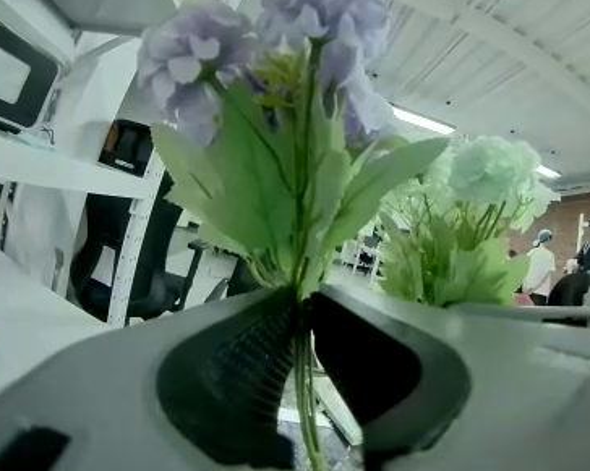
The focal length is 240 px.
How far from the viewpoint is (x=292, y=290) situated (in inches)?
4.34

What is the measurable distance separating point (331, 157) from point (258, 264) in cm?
5.7

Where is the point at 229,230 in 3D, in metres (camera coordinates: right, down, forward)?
(-0.029, -0.002, 0.108)

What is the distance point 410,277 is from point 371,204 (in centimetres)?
10.5

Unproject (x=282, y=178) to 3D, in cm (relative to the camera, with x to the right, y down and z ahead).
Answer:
(-0.5, -2.3, 9.8)

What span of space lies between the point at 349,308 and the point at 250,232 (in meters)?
0.051

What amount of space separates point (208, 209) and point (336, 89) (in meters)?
0.076

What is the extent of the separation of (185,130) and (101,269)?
0.930 metres

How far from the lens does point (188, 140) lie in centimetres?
9.7

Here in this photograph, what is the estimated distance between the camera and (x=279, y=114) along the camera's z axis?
8.9 centimetres

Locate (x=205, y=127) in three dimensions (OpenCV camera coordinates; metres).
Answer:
(-0.039, -0.045, 0.094)

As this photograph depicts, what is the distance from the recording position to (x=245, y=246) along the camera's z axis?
110mm

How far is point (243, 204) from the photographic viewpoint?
0.104 metres

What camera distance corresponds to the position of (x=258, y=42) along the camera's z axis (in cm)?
8.1

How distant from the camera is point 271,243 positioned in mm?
107

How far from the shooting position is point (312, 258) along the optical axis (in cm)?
10.8

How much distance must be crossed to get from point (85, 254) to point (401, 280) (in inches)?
39.58

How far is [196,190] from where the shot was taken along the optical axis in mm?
105
